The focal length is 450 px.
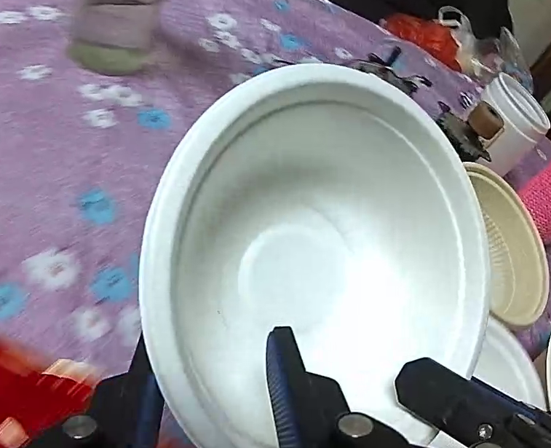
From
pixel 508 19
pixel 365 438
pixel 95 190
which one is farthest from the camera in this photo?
pixel 508 19

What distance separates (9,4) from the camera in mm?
308

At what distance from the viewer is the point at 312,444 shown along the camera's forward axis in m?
0.08

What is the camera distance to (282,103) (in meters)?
0.13

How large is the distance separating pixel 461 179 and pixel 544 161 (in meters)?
0.62

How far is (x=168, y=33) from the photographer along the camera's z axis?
38.3cm

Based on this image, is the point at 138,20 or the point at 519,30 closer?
the point at 138,20

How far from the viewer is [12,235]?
21.4 cm

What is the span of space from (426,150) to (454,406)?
0.09 meters

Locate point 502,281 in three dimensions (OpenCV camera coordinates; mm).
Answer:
(217, 53, 384)

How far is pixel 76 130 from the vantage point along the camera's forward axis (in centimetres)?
27.2

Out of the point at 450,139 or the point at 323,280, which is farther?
the point at 450,139

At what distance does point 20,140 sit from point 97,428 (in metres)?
0.23

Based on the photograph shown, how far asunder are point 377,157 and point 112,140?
0.19m

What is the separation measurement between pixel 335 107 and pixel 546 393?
27.5cm

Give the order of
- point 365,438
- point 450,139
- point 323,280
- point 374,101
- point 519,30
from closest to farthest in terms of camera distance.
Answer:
point 365,438, point 374,101, point 323,280, point 450,139, point 519,30

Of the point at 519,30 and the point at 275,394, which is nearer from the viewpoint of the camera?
the point at 275,394

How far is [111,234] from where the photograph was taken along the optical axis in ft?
0.81

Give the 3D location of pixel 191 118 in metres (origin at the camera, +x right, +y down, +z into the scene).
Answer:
(-0.063, -0.081, 0.331)

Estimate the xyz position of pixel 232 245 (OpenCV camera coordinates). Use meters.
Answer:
(-0.014, 0.007, 0.146)

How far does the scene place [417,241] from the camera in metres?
0.17

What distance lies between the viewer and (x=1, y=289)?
7.72 inches

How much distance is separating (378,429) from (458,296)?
99 millimetres
